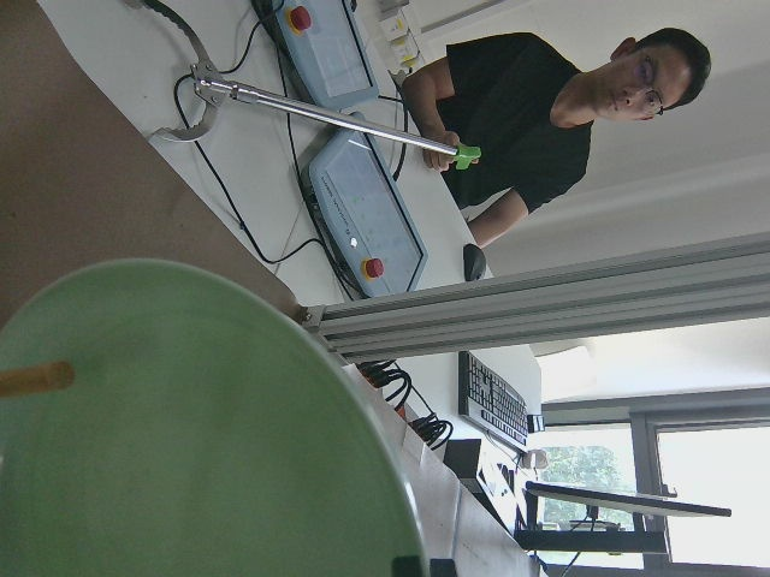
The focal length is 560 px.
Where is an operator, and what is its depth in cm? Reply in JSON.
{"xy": [548, 114], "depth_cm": 143.9}
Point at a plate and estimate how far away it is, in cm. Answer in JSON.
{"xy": [182, 434], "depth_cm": 20.2}
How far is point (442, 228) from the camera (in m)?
1.225
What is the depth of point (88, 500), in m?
0.211
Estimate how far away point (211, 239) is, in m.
0.456
